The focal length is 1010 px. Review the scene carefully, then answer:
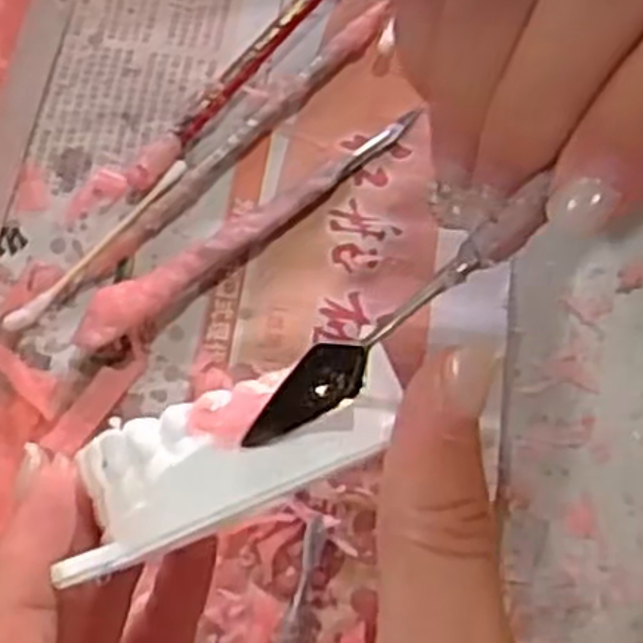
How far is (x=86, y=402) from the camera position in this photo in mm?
291

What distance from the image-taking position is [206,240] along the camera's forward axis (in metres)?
0.32

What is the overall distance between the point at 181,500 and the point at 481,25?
93 millimetres

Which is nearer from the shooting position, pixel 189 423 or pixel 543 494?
pixel 189 423

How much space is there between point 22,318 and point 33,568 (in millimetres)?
145

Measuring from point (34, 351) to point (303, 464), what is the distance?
0.15 m

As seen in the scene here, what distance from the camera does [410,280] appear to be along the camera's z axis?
0.31 m

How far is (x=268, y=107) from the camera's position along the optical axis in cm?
33.4

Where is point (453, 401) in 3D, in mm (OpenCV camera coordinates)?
(21, 13, 166)

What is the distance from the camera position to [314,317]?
309mm

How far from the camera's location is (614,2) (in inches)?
5.92

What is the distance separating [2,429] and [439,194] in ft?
0.53

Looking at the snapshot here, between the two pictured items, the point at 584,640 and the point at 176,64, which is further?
the point at 176,64

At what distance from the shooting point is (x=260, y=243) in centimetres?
31.7

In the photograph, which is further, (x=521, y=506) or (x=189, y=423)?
(x=521, y=506)

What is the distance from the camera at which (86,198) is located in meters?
0.32

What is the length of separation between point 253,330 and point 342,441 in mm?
133

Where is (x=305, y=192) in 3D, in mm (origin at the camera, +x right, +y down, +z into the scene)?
(-5, -41, 320)

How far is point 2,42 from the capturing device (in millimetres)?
281

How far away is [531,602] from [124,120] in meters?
0.20

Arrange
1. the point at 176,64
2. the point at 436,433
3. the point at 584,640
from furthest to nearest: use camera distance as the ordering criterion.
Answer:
1. the point at 176,64
2. the point at 584,640
3. the point at 436,433

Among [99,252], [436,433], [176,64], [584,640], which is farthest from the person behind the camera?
[176,64]

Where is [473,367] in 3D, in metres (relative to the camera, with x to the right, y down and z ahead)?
(0.024, 0.007, 0.166)
